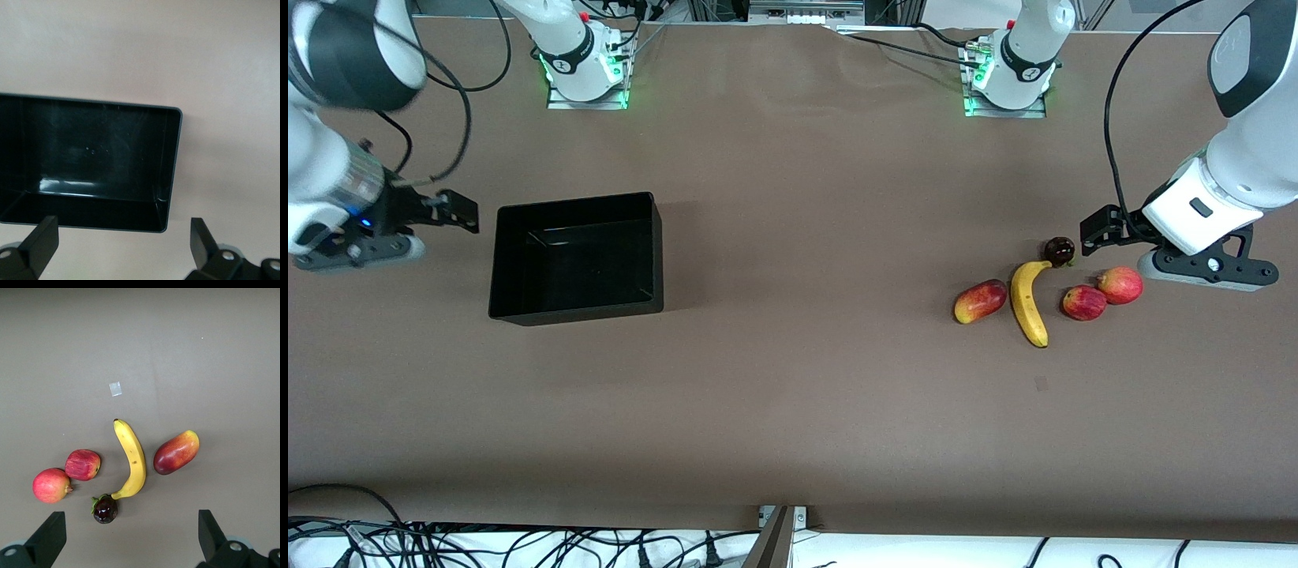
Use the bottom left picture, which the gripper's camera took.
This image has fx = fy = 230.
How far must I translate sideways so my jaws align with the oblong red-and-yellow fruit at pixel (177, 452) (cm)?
That's 7 centimetres right.

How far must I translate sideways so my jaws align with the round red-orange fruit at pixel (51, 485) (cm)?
That's 20 centimetres left.

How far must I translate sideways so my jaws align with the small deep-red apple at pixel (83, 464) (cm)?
That's 13 centimetres left.

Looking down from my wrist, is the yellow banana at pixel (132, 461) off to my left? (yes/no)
Yes.

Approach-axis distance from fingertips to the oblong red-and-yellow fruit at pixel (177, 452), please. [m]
Around 0.33 metres to go.

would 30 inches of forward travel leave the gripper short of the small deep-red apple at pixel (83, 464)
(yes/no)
No.

